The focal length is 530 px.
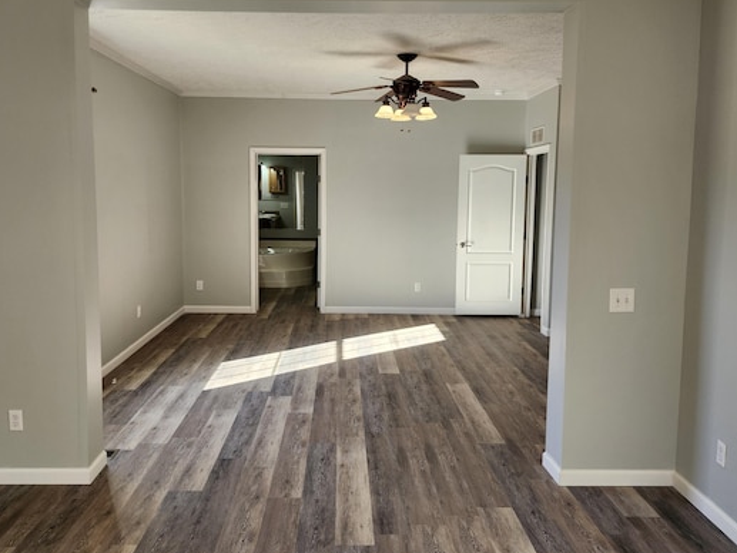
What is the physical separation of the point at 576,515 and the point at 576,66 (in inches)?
87.5

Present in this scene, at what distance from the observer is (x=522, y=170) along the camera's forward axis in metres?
6.58

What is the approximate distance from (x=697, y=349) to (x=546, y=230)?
146 inches

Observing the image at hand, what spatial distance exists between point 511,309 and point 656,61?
4392mm

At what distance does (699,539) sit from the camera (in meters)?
2.52

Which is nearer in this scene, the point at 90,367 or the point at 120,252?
the point at 90,367

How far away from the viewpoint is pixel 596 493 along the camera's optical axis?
2.88 metres

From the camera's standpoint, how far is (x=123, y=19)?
3.54 meters

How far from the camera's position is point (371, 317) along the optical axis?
676 centimetres

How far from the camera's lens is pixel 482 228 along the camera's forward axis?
6.71m

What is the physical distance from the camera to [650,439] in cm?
295

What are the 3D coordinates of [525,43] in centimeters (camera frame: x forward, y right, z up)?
(419, 124, 184)

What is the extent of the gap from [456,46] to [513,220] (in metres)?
2.89

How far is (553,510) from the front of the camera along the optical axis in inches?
107

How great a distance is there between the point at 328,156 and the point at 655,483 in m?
4.92

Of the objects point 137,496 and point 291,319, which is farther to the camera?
point 291,319

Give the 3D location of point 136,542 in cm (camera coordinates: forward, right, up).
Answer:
(237, -103, -117)

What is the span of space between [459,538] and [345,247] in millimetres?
4625

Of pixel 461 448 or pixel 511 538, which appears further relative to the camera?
pixel 461 448

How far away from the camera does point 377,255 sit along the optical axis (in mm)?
6817

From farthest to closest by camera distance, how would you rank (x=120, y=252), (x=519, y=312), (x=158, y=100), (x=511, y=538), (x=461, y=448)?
(x=519, y=312), (x=158, y=100), (x=120, y=252), (x=461, y=448), (x=511, y=538)

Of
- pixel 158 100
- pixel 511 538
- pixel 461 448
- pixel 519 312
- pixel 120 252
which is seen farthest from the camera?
pixel 519 312

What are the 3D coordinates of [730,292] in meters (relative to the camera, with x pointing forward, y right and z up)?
(2.52, 1.66, -0.07)
